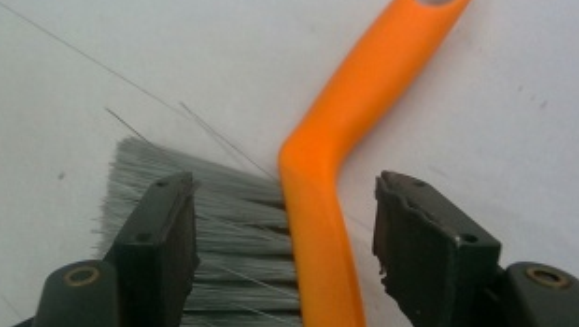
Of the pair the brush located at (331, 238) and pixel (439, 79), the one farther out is pixel (439, 79).
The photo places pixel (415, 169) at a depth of 14.3 centimetres.
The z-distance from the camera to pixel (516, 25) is 16.5 centimetres.
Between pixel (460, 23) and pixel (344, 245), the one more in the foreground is pixel (344, 245).
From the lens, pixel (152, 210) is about 7.9 centimetres away.
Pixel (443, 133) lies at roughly 14.8 centimetres from the camera.
